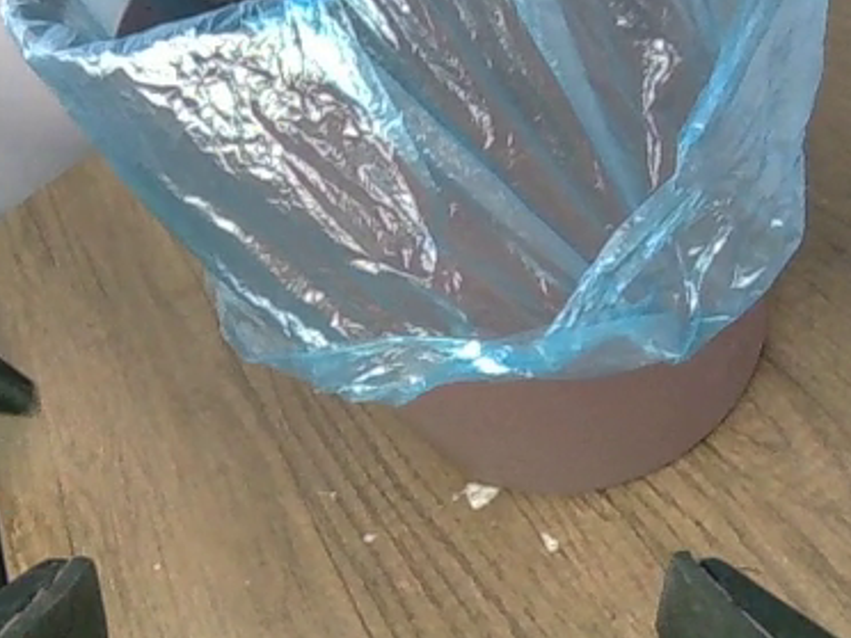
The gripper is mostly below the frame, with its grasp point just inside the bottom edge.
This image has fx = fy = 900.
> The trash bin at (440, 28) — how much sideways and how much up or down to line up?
Move the gripper 0.013 meters to the right and 0.042 meters up.
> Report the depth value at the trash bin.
It's roughly 0.190 meters from the lens.
